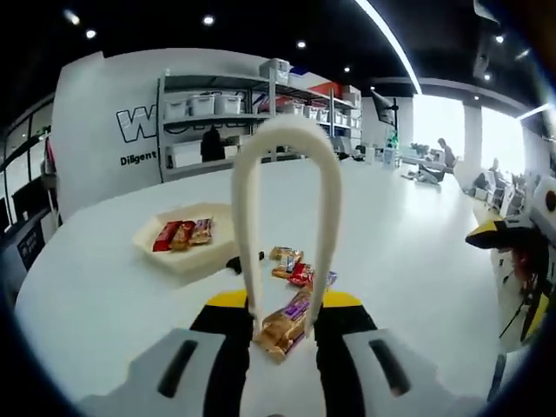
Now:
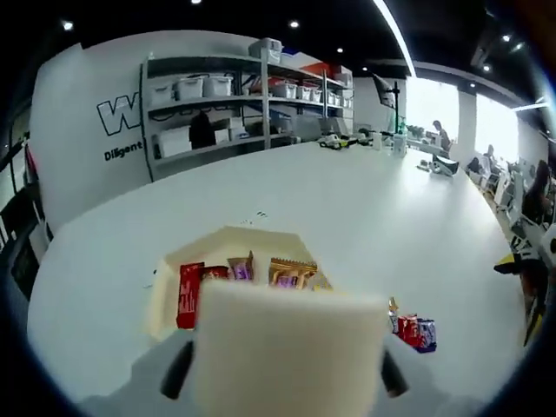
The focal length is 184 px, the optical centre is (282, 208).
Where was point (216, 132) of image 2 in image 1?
[226, 148]
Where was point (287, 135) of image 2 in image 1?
[293, 153]
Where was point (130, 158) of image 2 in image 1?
[144, 165]
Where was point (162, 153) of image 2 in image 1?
[174, 163]
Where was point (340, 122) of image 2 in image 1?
[346, 141]
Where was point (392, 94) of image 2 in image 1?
[391, 111]
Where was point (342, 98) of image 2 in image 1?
[350, 118]
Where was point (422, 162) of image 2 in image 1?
[410, 172]
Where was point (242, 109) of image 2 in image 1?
[252, 126]
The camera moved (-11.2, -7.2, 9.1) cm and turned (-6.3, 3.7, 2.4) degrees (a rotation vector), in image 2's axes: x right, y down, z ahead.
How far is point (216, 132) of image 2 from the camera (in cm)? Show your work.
Same point in image 1: (226, 148)
Lens distortion: too large to triangulate
Depth ≈ 201.6 cm
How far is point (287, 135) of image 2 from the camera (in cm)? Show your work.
Same point in image 1: (293, 153)
Lens distortion: small
Corrected for the turn = (293, 153) rotated by (6.3, -3.7, -2.4) degrees = (278, 130)
Disparity in x = 278 − 287 = -9 px, too small to triangulate
Depth ≈ 247.7 cm
